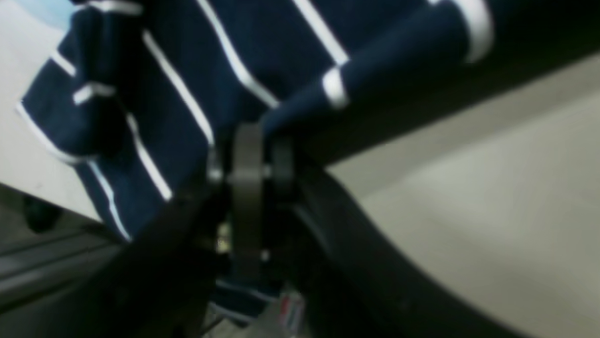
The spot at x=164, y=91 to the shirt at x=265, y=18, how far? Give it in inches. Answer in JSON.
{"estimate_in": 2.0}
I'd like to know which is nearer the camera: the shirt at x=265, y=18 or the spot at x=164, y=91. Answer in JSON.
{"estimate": "shirt at x=265, y=18"}
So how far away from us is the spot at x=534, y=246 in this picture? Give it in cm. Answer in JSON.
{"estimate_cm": 9.8}
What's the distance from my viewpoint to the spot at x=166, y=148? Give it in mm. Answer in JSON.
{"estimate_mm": 141}
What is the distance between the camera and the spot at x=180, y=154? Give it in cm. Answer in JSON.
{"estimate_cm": 13.9}
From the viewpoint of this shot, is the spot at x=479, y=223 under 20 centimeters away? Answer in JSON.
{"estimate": true}
